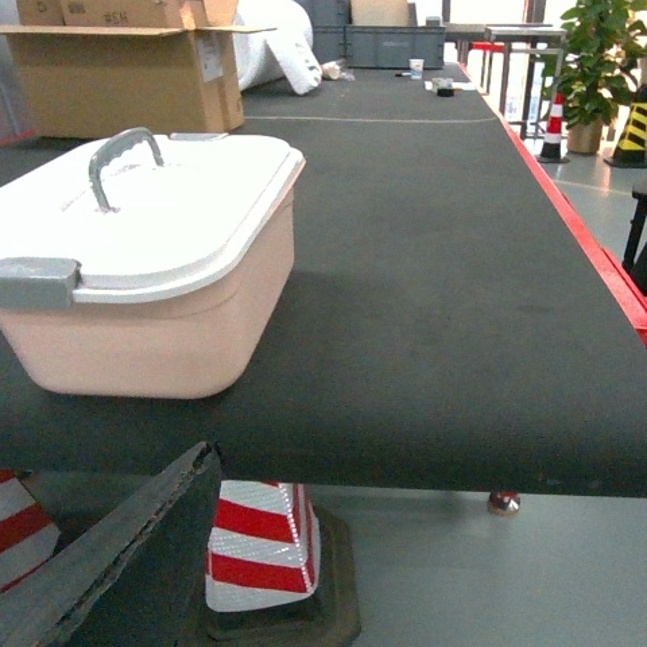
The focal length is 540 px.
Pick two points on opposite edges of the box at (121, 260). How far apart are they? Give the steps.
Real size ~ 22.6 cm
Opposite edges: (114, 394), (128, 130)
Apparent size = sqrt((128 - 114)**2 + (394 - 130)**2) = 264 px
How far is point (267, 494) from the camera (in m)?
0.93
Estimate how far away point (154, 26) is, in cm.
123.1
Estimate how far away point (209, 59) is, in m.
1.30
